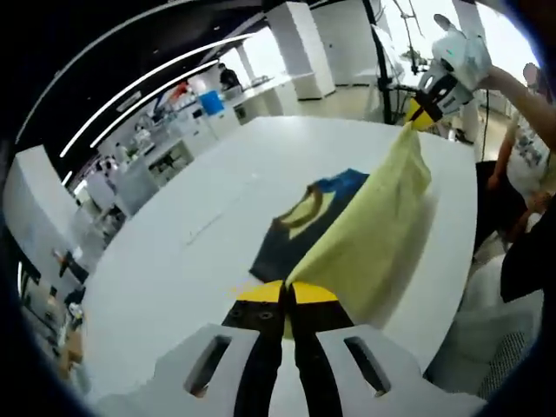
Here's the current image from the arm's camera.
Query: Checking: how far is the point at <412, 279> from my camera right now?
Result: 21.8 cm
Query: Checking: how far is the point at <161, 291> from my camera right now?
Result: 35.5 cm
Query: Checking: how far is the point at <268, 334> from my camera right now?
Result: 6.2 cm
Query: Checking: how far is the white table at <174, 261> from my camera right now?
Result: 41.9 cm
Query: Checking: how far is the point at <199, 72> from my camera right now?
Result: 472.4 cm
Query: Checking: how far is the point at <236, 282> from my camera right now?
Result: 32.3 cm
